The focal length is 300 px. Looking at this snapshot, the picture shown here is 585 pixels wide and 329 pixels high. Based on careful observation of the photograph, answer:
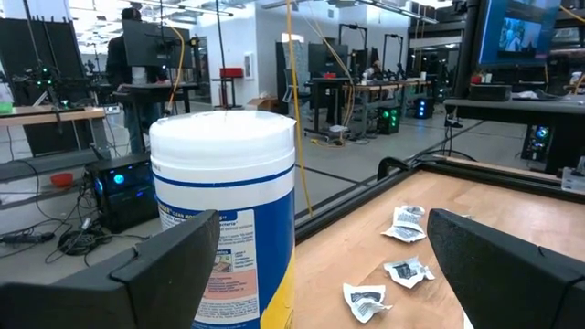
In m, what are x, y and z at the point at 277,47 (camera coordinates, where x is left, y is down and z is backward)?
(0.353, -2.449, -6.014)

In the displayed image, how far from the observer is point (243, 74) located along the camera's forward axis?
5.958 m

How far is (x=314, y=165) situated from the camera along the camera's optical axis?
3413 millimetres

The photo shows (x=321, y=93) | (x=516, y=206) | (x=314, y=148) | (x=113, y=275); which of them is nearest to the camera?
(x=113, y=275)

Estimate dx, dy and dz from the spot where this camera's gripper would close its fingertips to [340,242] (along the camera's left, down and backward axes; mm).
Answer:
(-58, 93, -332)

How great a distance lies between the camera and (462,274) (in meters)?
0.088

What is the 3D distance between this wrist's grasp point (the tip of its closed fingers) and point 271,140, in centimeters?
9.0

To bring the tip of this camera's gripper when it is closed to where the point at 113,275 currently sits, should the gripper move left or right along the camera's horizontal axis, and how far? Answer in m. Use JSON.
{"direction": "left", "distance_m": 0.048}

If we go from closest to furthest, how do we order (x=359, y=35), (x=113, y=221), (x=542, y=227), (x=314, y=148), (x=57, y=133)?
(x=542, y=227)
(x=113, y=221)
(x=57, y=133)
(x=314, y=148)
(x=359, y=35)

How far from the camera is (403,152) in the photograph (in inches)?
154.11

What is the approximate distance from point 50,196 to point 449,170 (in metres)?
2.542

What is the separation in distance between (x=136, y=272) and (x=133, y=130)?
2681mm

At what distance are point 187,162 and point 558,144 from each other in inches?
43.79

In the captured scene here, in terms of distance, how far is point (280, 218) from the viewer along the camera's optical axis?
0.206m

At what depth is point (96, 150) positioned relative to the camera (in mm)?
2002

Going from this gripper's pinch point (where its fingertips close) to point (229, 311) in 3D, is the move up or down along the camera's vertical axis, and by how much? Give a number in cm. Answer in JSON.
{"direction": "down", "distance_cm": 8.4}

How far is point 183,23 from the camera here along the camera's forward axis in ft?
17.374

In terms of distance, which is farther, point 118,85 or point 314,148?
point 314,148

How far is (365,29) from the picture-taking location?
5.325 metres

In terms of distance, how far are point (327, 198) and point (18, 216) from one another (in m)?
2.295

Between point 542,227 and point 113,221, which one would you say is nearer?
point 542,227

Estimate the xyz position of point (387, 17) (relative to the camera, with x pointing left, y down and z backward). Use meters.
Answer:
(-1.729, -2.801, -5.507)

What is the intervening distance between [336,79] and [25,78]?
3277 mm

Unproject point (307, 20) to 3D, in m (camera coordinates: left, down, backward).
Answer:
(-0.228, -2.606, -5.233)

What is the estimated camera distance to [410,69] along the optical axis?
556.1 centimetres

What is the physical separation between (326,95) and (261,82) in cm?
177.1
